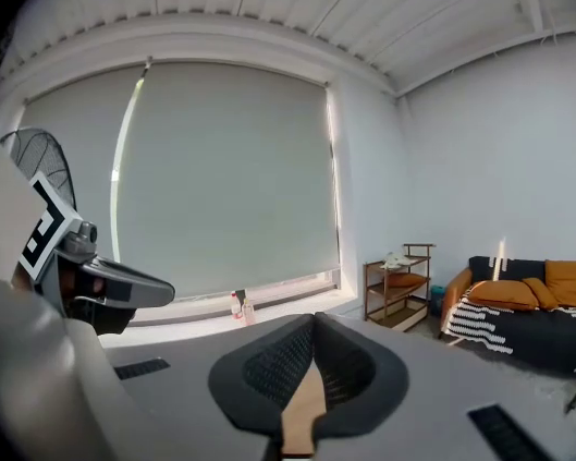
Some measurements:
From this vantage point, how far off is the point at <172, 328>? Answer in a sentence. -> It's roughly 1.11 m from the lens.
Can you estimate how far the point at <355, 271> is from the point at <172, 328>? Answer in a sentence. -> I'd say 1.69 m.
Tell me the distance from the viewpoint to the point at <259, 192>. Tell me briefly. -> Estimated at 1.37 m.
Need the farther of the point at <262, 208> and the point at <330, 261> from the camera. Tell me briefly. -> Probably the point at <330, 261>.
